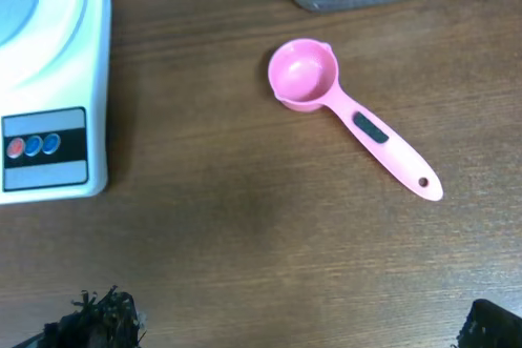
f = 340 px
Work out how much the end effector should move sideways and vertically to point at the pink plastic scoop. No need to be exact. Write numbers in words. Zero inches to the left, two inches up
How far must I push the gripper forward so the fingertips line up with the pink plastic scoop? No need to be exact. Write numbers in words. Seven inches
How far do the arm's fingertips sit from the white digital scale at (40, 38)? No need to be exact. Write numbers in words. Eleven inches
